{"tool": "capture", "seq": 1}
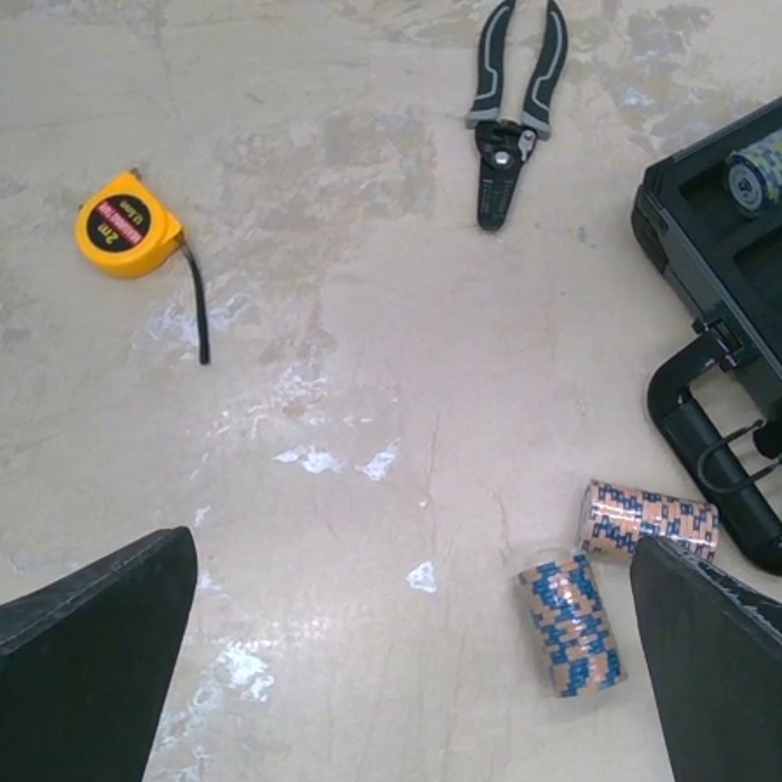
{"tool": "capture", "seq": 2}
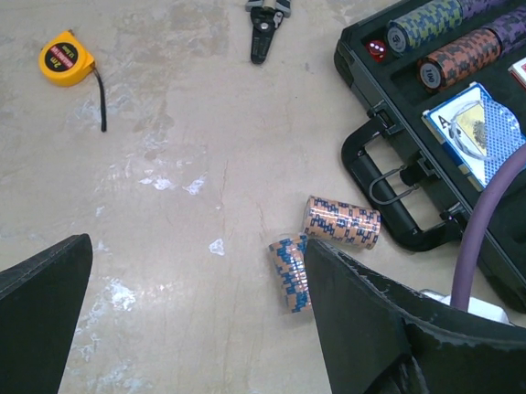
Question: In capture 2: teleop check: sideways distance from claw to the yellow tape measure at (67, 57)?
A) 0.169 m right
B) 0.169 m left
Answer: B

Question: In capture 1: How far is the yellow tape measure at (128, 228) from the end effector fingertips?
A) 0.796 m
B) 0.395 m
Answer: B

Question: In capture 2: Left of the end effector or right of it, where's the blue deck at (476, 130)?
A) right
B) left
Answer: A

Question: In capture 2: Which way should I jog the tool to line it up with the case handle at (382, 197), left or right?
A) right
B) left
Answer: A

